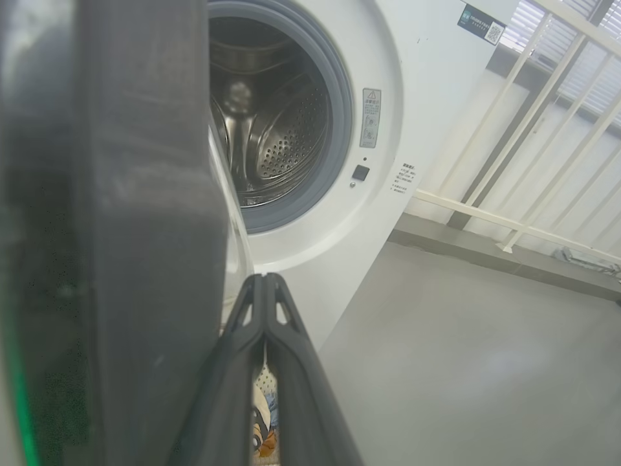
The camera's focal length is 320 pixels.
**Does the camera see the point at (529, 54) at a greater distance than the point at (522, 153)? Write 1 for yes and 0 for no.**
0

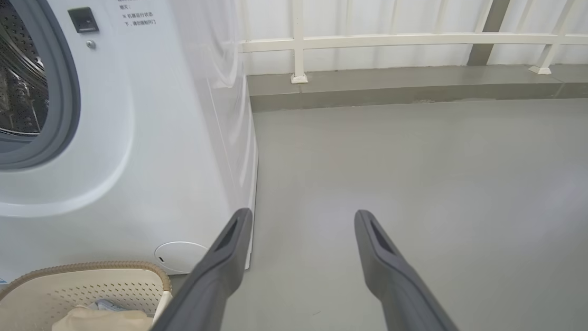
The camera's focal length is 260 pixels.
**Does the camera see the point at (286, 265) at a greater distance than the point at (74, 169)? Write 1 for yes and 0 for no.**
1

